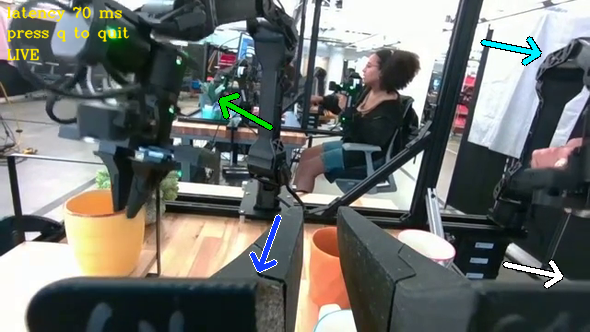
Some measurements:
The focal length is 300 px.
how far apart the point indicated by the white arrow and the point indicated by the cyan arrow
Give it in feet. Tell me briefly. Approximately 5.4 feet.
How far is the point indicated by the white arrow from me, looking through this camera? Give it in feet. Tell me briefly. Estimated at 7.1 feet.
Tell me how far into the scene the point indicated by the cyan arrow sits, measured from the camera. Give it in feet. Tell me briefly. The camera is 7.3 feet from the point indicated by the cyan arrow.
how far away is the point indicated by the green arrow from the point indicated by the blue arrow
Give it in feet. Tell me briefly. Somewhere around 6.9 feet.
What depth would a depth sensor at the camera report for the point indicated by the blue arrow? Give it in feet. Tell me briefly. The camera is 0.2 feet from the point indicated by the blue arrow.
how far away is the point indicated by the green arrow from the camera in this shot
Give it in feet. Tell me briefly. Maybe 6.7 feet.
